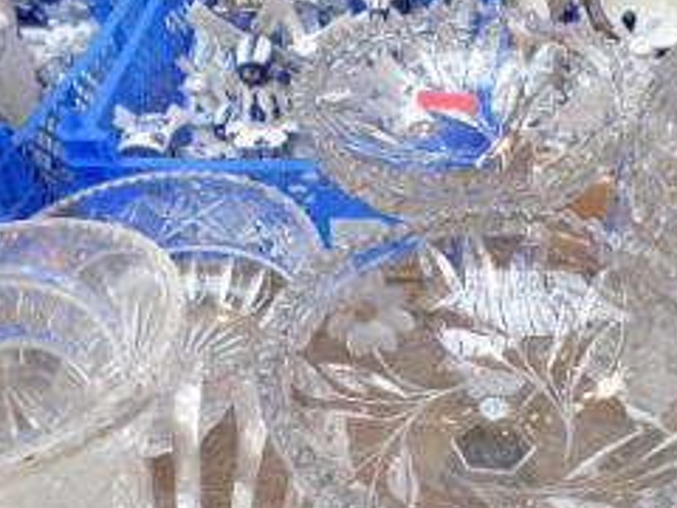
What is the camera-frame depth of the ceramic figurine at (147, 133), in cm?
66.3
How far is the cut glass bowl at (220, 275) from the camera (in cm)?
54.4
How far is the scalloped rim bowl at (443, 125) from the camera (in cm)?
50.0
